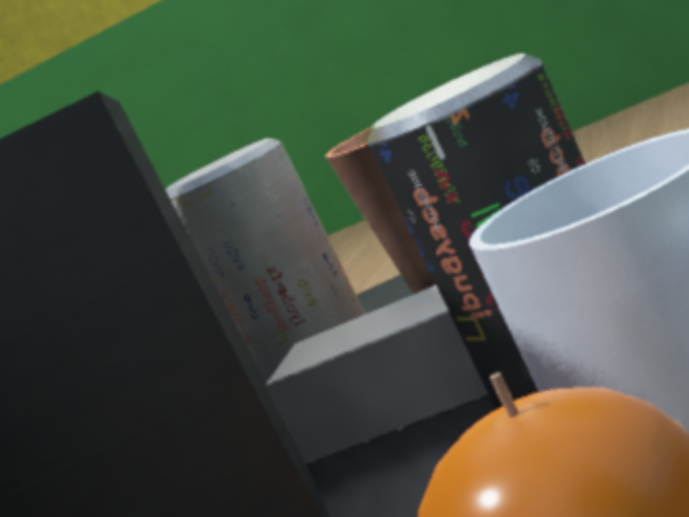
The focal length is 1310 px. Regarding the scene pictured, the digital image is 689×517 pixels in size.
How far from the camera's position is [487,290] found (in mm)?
443

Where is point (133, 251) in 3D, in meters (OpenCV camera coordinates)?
(-0.053, -0.002, 0.335)

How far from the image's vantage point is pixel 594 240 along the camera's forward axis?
336 millimetres

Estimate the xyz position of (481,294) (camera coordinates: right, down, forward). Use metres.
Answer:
(0.046, 0.012, 0.445)

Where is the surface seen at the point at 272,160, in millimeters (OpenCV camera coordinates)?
(-35, -48, 648)

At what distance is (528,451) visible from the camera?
0.274 metres

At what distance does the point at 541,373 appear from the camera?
0.367 metres

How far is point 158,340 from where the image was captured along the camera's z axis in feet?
1.110

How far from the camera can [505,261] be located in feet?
1.158

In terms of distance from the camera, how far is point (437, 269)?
45.5cm

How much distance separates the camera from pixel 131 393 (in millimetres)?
339

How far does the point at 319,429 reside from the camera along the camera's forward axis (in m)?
0.548
